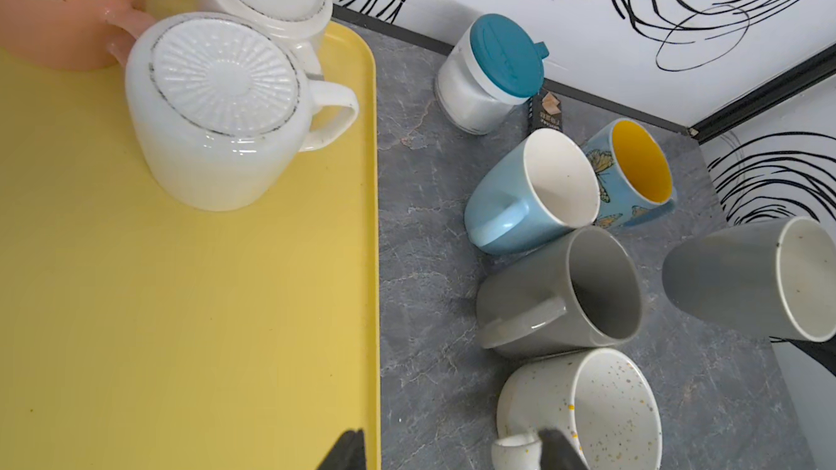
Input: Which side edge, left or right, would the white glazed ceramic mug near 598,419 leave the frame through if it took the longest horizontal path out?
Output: Left
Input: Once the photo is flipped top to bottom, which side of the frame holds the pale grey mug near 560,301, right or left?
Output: Right
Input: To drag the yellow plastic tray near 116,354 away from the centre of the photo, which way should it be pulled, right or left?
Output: Left
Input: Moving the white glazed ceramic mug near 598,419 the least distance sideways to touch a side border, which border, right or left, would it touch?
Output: Right
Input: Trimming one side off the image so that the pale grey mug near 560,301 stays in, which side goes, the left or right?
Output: Left
